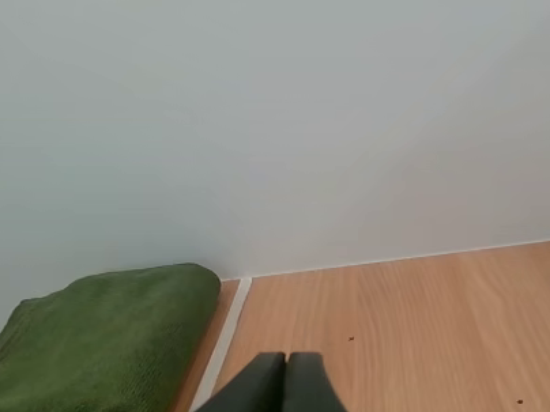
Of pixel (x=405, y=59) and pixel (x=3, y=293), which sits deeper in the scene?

pixel (x=3, y=293)

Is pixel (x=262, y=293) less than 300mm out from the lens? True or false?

false

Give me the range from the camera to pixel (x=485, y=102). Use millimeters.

415mm

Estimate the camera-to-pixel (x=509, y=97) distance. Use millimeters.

411mm

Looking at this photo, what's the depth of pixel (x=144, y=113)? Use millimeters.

464mm

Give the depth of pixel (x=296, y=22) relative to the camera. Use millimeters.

414mm

